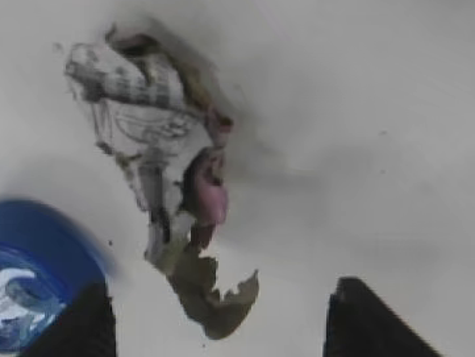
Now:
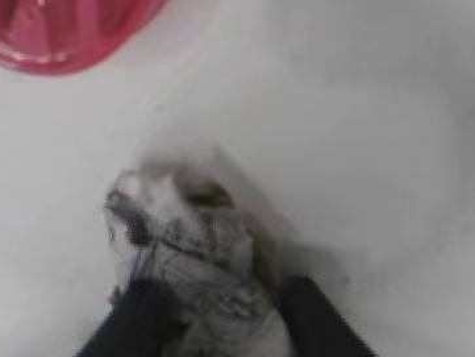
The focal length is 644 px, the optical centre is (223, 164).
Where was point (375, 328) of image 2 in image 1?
[259, 126]
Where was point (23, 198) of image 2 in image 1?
out of view
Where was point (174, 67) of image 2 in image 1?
out of view
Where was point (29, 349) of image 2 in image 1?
[12, 175]
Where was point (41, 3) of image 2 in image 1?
out of view
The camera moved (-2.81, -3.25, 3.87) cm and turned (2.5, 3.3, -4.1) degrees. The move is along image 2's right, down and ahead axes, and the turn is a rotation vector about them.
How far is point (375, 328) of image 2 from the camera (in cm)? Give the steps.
In image 1: (259, 126)
Lens distortion: small
With the camera's turn undone = (259, 126) rotated by (-2.5, -3.3, 4.1) degrees = (223, 156)
Shift in y = 156 - 328 = -172 px
Pixels from centre = 156 - 164 = -8 px
Depth = (focal length * move down - pixels from centre * move ahead) / shift = (644 * (-3.25) - (-8) * 3.87) / (-172) = (-2093 - (-30.96)) / (-172) = -2062.04 / (-172) = 12.0 cm
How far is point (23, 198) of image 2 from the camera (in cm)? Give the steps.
In image 1: out of view, so can't triangulate
Estimated depth: about 12.0 cm
